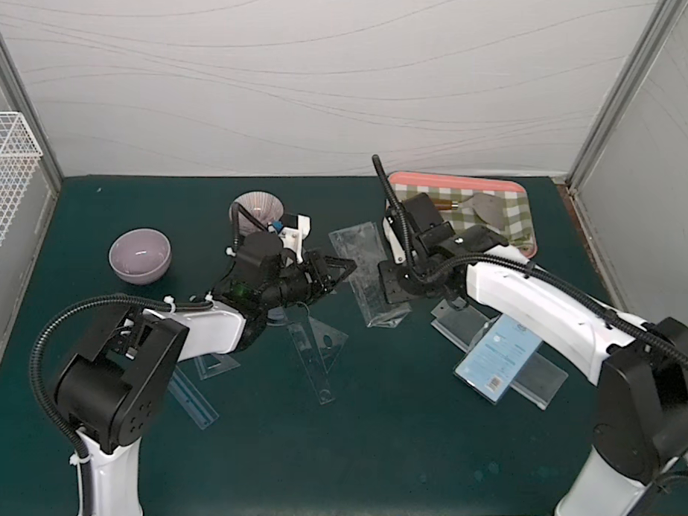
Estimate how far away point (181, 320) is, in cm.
58.1
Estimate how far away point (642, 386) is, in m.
0.46
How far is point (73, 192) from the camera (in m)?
1.23
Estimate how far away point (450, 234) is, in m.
0.71
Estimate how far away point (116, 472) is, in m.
0.57
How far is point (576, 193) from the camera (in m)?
1.28
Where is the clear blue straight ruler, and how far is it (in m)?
(192, 402), 0.907 m
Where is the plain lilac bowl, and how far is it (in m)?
(137, 255), 1.065 m
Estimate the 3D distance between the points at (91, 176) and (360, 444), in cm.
83.4
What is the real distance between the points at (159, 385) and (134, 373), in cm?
2.7
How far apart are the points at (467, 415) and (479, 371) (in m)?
0.08
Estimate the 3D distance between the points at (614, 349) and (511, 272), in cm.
13.0
